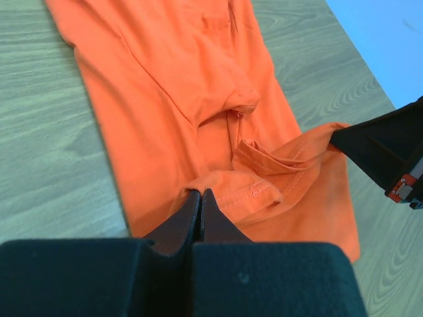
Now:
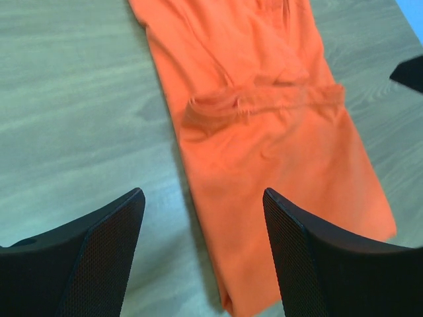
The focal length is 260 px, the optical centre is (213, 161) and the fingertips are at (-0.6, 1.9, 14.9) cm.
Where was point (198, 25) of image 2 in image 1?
[136, 44]
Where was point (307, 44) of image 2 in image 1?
[256, 63]
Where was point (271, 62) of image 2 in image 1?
[219, 83]
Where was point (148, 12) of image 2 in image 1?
[76, 30]
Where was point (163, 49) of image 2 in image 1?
[95, 72]
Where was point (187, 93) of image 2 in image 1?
[125, 121]
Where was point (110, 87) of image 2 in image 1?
[31, 118]
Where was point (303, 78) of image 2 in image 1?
[253, 99]
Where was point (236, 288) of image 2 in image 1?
out of view
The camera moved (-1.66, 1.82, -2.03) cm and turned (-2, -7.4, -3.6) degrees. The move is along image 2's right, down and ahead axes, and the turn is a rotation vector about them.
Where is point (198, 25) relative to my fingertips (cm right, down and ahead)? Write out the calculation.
Match in image 1: (136, 44)
Lens distortion: small
Corrected for the turn = (136, 44) rotated by (2, 7.4, 3.6) degrees = (178, 33)
Parallax in x = 178 - 198 = -20 px
Pixels from centre = 178 - 213 = -35 px
Depth = (focal length * move right - pixels from centre * move ahead) / parallax = (260 * (-1.66) - (-35) * (-2.03)) / (-20) = (-431.6 - 71.05) / (-20) = -502.65 / (-20) = 25.1 cm
Right of the camera ~ -1.4 cm
Down from the camera ~ -13.3 cm
From the fingertips = (right, down, depth) - fingertips = (-1.4, -13.3, 25.1) - (-0.6, 1.9, 14.9) = (-0.8, -15.2, 10.2) cm
Between the fingers? no
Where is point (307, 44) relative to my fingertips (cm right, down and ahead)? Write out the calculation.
Match in image 1: (256, 63)
Lens distortion: small
Corrected for the turn = (256, 63) rotated by (2, 7.4, 3.6) degrees = (299, 53)
Parallax in y = 53 - 44 = 9 px, too small to triangulate
Estimated depth ~ 32.0 cm
Right of the camera ~ 11.7 cm
Down from the camera ~ -14.6 cm
From the fingertips = (right, down, depth) - fingertips = (11.7, -14.6, 32.0) - (-0.6, 1.9, 14.9) = (12.3, -16.5, 17.1) cm
Between the fingers? no
